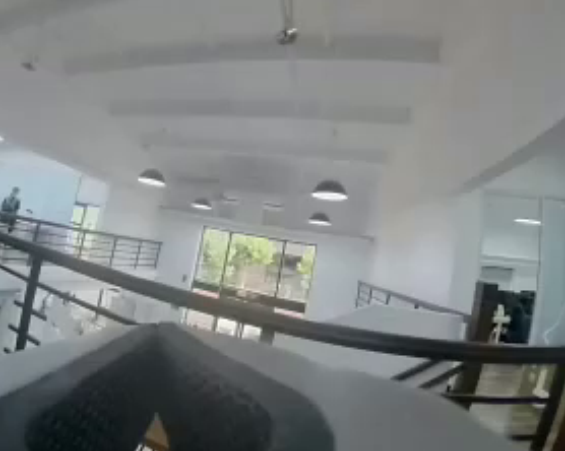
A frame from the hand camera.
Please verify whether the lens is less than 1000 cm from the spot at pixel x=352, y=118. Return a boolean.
true
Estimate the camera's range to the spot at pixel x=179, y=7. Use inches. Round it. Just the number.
114
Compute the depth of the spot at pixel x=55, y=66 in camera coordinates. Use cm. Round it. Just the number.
391
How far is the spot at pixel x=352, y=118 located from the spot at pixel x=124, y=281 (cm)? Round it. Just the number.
471
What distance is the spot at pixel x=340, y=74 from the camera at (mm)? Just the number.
4254
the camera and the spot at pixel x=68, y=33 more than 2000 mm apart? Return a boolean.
true
